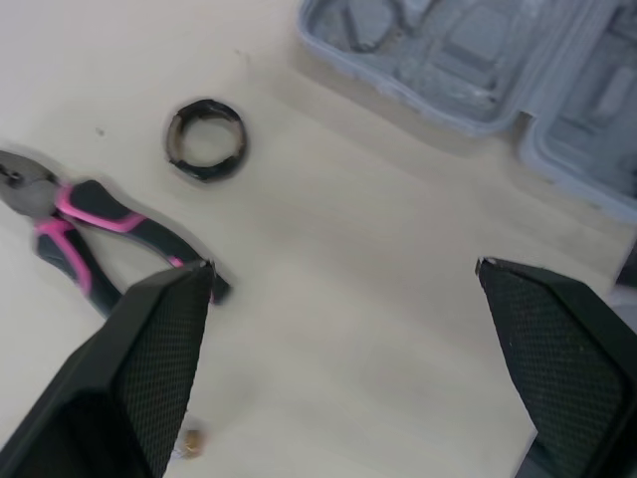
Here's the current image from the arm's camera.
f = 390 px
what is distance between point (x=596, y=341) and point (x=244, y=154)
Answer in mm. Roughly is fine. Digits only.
188

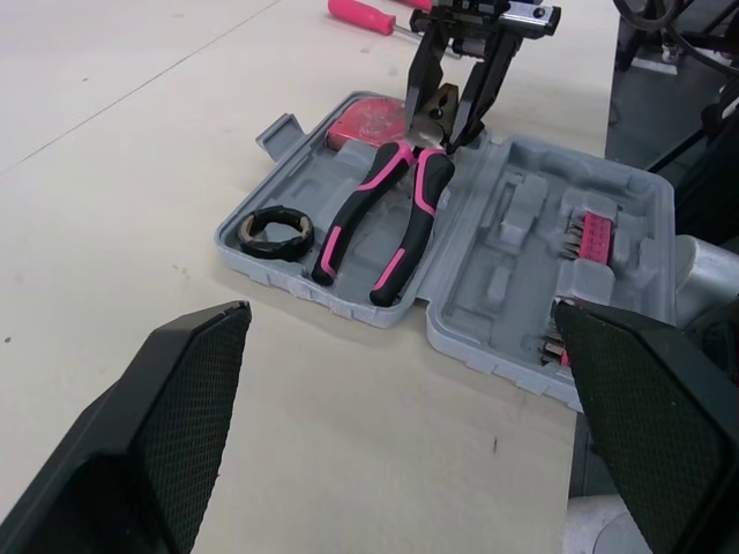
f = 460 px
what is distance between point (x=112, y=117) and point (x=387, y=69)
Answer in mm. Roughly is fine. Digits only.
252

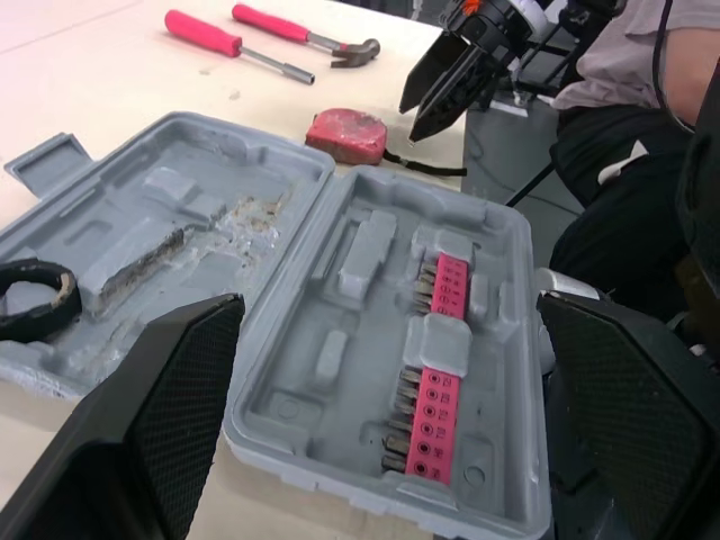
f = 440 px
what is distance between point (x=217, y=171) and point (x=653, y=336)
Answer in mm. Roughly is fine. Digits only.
263

